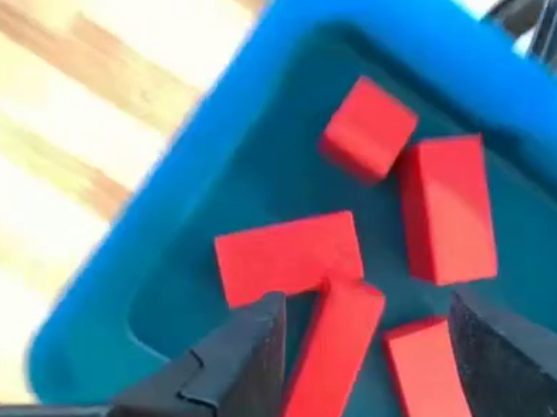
Does the dark red block seen at (368,131) fall inside the right half of the frame?
Yes.
From the camera, which is not to the right of the other, the dark red block seen at (368,131) or the orange block seen at (280,257)?
The orange block.
